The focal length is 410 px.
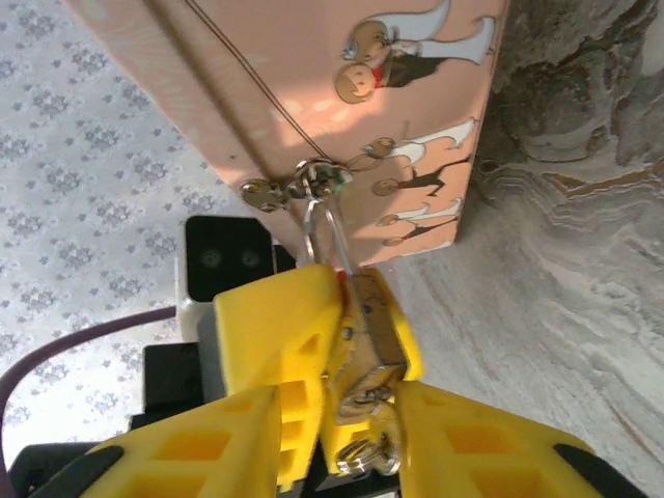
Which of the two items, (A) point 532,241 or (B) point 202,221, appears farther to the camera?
(B) point 202,221

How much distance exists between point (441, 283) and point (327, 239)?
0.458 ft

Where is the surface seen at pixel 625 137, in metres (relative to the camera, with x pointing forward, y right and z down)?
(0.112, 0.081, -0.031)

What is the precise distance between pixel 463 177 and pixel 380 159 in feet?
0.145

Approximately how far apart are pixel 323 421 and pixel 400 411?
46 millimetres

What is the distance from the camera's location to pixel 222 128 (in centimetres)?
10.9

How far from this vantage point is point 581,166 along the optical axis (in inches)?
5.10

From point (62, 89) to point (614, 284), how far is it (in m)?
0.737

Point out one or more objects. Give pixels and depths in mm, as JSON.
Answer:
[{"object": "key", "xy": [358, 454], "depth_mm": 122}, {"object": "pink tin", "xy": [342, 83], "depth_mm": 104}, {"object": "padlock", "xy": [367, 329], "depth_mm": 90}]

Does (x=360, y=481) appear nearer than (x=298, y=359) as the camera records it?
No

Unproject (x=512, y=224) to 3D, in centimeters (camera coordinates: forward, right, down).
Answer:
(17.4, 7.7, -1.1)

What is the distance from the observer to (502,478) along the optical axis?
0.059 metres

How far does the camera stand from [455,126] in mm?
130

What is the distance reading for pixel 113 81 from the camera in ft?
2.013

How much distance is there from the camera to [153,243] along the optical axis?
63.2 cm

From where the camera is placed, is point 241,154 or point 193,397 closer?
point 241,154

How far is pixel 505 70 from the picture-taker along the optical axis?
0.163 metres

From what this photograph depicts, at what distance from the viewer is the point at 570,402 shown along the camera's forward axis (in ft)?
0.497
